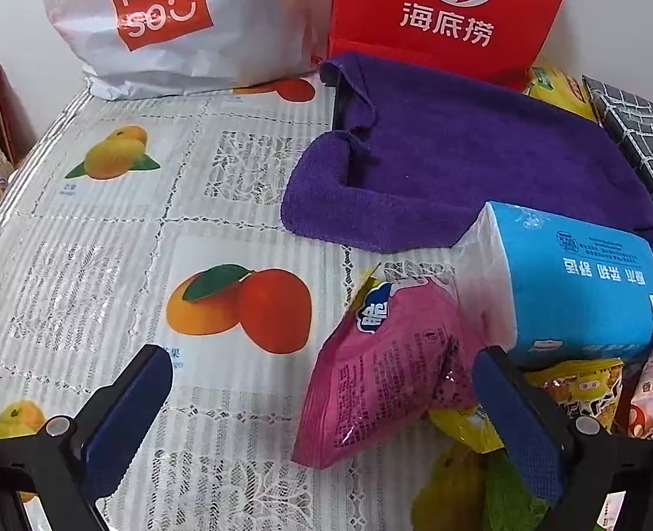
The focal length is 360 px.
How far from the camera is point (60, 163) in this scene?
0.803ft

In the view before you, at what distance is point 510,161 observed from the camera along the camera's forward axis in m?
0.304

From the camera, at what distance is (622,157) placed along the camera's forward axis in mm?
294

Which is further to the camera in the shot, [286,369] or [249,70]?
[249,70]

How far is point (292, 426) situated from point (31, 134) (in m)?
0.711

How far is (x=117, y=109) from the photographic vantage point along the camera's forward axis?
0.291 metres

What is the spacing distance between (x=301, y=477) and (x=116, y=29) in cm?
36.8

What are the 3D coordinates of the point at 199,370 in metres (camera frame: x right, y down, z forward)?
(-0.066, 0.055, 0.176)

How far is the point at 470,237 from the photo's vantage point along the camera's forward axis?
0.211 meters

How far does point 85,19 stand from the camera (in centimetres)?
22.2

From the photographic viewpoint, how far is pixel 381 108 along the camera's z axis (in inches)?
12.58

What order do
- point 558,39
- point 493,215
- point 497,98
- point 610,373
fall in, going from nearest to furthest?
point 610,373, point 493,215, point 497,98, point 558,39

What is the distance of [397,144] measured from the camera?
29.3 cm

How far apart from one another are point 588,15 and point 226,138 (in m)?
0.536

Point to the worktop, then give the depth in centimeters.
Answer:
[95,248], 20.7 centimeters

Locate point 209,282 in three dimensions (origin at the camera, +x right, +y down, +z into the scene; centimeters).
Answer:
(-6.8, 1.0, 20.5)

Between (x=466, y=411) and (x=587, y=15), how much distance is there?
1.847 feet

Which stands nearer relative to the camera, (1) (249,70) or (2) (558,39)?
(1) (249,70)
